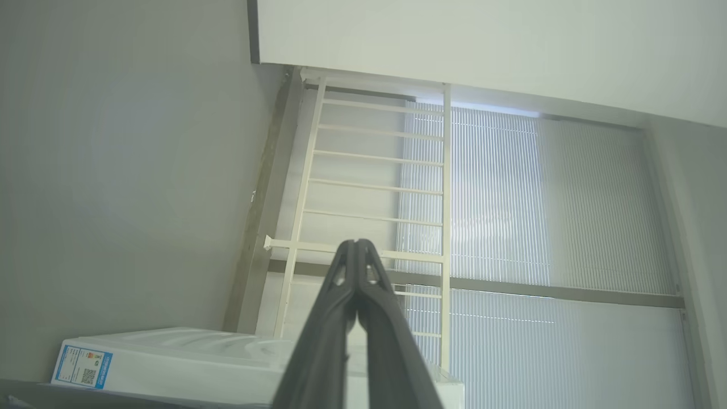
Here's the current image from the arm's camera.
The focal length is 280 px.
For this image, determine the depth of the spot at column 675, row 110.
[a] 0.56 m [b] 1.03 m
b
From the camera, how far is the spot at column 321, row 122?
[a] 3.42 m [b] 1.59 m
b
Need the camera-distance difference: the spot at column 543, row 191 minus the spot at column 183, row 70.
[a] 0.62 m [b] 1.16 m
a
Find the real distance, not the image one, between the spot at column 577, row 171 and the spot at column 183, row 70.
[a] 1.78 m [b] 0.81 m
a
